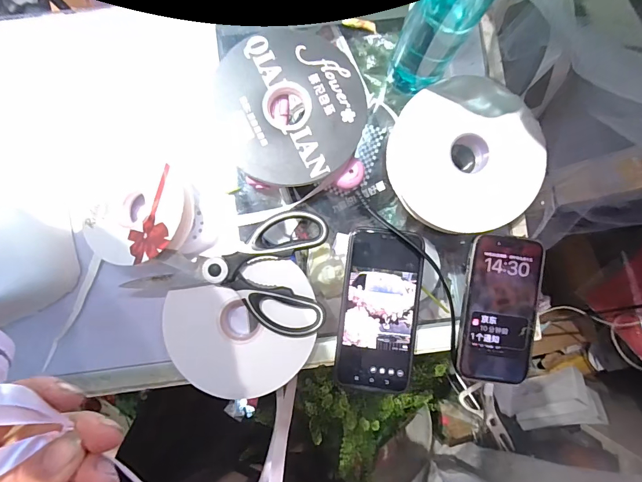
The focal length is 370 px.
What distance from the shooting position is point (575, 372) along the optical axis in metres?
0.87

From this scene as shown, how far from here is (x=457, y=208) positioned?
1.209 ft

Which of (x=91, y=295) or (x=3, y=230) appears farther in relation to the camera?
(x=91, y=295)

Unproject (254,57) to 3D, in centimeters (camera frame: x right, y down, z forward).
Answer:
(-6.3, -17.4, 34.9)

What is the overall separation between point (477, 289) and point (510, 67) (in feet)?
0.86

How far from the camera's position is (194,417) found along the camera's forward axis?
1.903ft

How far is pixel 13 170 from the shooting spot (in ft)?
1.09

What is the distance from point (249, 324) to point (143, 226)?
13.9cm

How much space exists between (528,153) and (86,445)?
15.92 inches

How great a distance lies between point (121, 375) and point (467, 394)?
2.877 ft

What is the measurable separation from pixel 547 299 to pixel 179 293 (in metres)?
0.94

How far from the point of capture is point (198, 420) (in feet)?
1.91

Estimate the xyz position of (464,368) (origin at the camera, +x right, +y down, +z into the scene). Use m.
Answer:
(0.144, 0.128, 0.370)

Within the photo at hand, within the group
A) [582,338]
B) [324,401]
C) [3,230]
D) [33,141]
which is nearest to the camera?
[3,230]

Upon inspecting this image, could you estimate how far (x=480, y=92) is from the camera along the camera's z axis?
0.36 metres

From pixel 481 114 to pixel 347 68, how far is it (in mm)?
139

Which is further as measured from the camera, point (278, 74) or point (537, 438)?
point (537, 438)

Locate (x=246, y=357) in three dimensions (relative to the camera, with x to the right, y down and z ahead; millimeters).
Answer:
(-72, 112, 356)

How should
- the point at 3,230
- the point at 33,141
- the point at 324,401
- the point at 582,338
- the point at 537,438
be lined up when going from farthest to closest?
the point at 537,438 → the point at 582,338 → the point at 324,401 → the point at 33,141 → the point at 3,230

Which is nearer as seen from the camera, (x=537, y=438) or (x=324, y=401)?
(x=324, y=401)

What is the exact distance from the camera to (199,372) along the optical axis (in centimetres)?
35.1

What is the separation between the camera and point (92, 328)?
1.222 ft

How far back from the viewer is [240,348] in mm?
356
